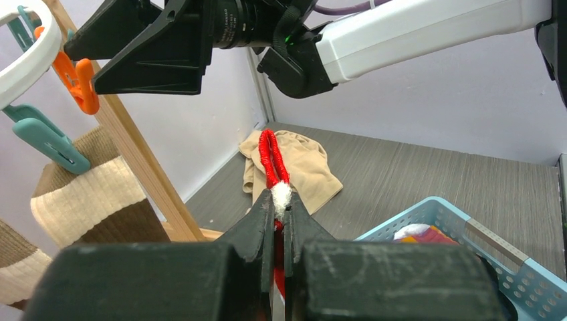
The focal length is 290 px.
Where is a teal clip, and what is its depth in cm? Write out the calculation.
Pixel: (34, 128)
Edges: (37, 149), (56, 127)
Size in the image = sqrt((56 - 37)^2 + (149 - 127)^2) = 29 px
Real size: about 1.9 cm
Distance from the camera = focal length * real size / size in the image = 290 * 1.9 / 29 = 19.0 cm
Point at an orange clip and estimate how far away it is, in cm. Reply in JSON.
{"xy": [75, 76], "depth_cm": 25.8}
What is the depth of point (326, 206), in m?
0.604
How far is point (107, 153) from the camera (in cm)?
23.0
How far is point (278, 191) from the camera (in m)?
0.129
